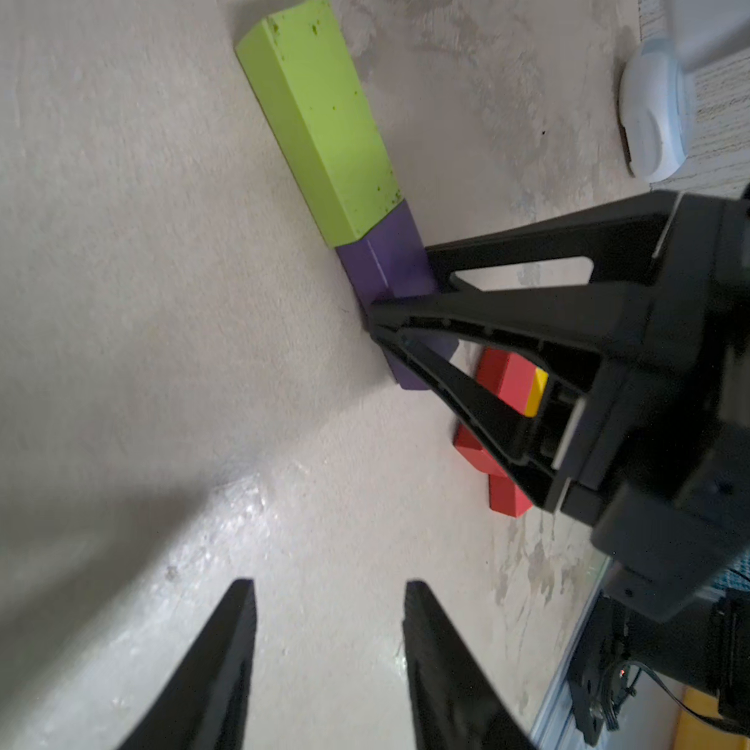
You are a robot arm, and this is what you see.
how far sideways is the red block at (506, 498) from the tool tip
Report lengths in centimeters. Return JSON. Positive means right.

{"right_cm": 8.8}

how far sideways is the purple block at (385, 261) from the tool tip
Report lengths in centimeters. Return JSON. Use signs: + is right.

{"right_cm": 1.6}

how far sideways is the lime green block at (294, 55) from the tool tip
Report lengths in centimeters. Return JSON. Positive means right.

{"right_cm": -1.2}

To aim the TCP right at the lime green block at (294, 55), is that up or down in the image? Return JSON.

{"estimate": "up"}

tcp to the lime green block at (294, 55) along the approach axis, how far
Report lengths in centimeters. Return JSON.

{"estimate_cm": 7.6}

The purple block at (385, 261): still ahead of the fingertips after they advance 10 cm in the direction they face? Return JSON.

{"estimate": false}

